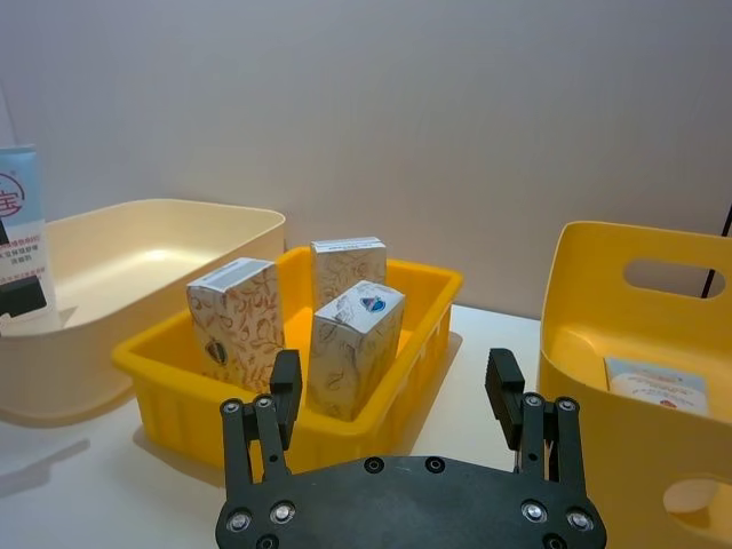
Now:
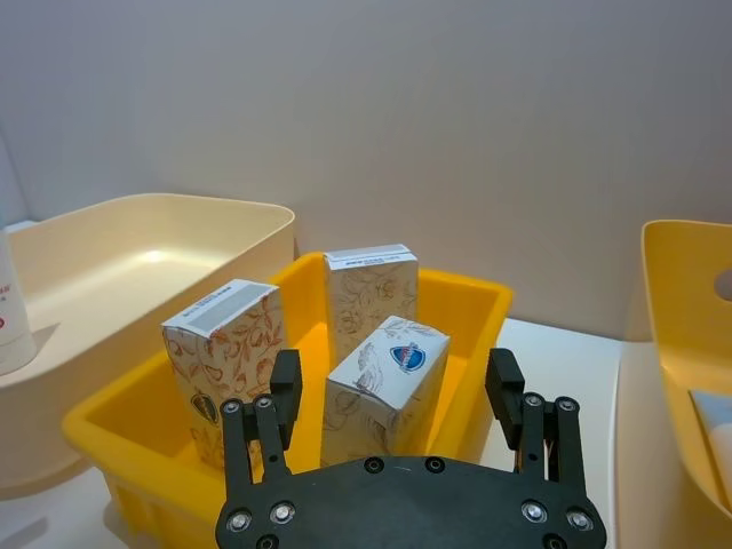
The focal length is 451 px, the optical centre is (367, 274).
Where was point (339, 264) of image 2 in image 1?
[323, 249]
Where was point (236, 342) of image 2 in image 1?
[243, 300]
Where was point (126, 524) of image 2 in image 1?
[152, 442]
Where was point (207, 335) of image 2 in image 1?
[223, 291]
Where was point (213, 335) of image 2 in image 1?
[227, 292]
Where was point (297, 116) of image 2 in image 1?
[290, 134]
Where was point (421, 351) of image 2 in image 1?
[382, 301]
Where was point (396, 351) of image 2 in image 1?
[364, 300]
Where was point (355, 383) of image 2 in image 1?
[333, 317]
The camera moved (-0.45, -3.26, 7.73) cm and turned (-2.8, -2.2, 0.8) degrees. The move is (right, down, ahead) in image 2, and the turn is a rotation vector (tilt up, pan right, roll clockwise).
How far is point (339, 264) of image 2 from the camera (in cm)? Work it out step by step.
Same point in image 1: (323, 249)
Lens distortion: small
Without the rotation = (323, 249) rotated by (2.8, 2.2, -0.8) degrees = (340, 227)
Disparity in y = 227 - 264 = -37 px
Pixels from centre = 227 - 274 = -47 px
Depth = (focal length * move down - pixels from centre * move ahead) / disparity = (451 * (-3.26) - (-47) * 7.73) / (-37) = (-1470.26 - (-363.31)) / (-37) = -1106.95 / (-37) = 29.9 cm
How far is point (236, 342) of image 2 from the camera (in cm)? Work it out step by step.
Same point in image 1: (243, 300)
Lens distortion: small
Without the rotation = (243, 300) rotated by (2.8, 2.2, -0.8) degrees = (262, 279)
Disparity in y = 279 - 342 = -63 px
Pixels from centre = 279 - 274 = 5 px
Depth = (focal length * move down - pixels from centre * move ahead) / disparity = (451 * (-3.26) - 5 * 7.73) / (-63) = (-1470.26 - 38.65) / (-63) = -1508.91 / (-63) = 24.0 cm
